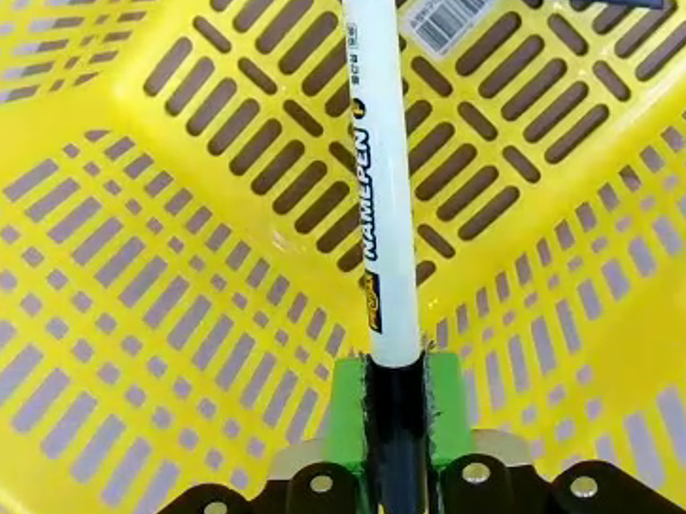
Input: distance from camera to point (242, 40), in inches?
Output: 11
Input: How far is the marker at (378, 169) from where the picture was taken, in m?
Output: 0.12
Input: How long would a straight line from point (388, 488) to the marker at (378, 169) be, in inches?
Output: 3
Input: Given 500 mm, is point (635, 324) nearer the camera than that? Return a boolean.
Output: true
